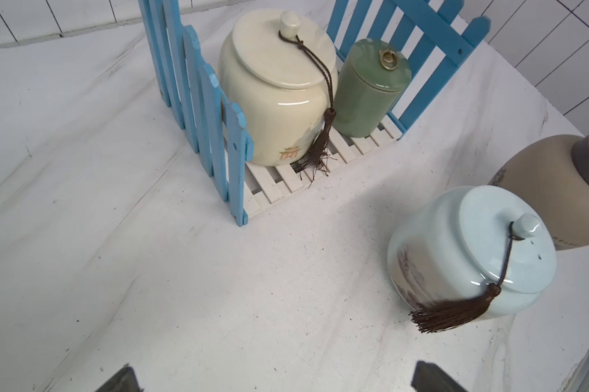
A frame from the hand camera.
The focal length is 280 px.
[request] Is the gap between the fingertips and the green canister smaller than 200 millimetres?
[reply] nope
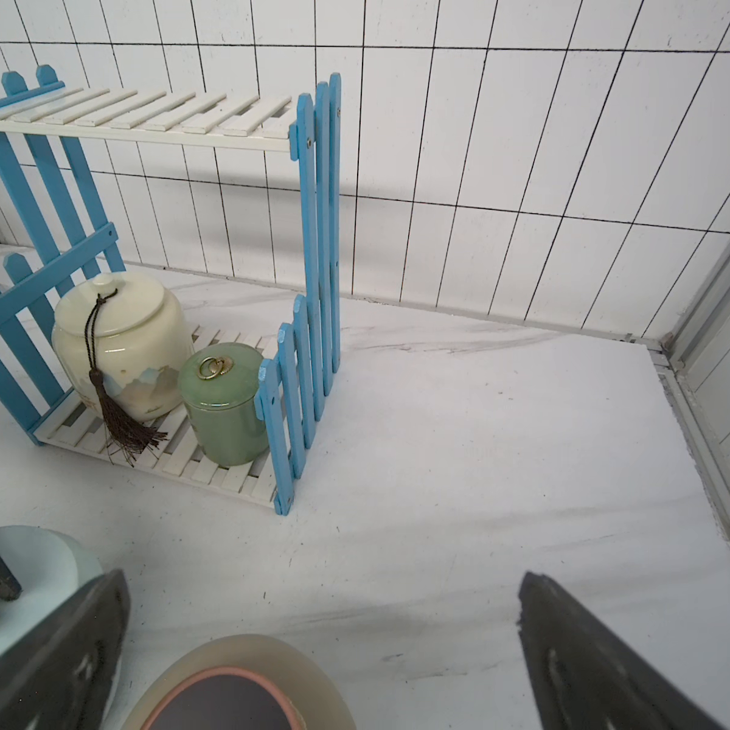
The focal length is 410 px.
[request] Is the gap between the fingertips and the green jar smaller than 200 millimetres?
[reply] nope
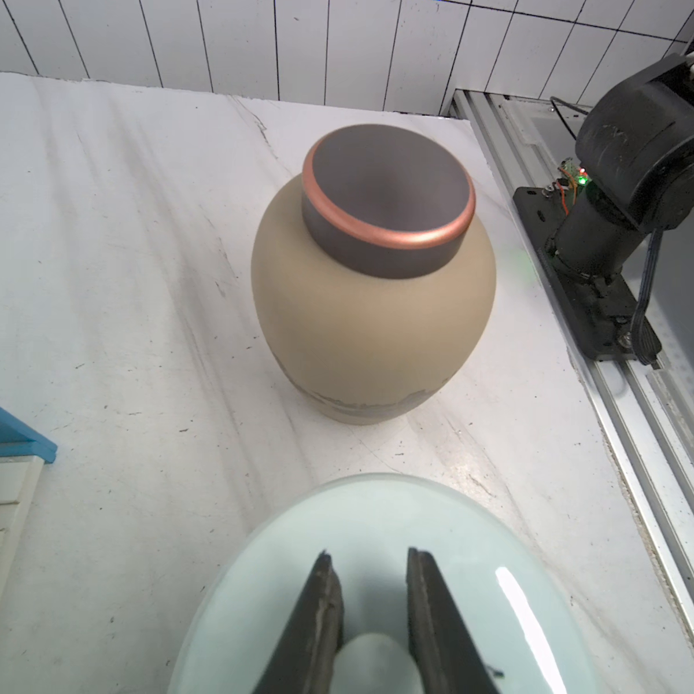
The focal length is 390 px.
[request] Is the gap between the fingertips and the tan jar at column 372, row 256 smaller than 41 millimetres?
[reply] nope
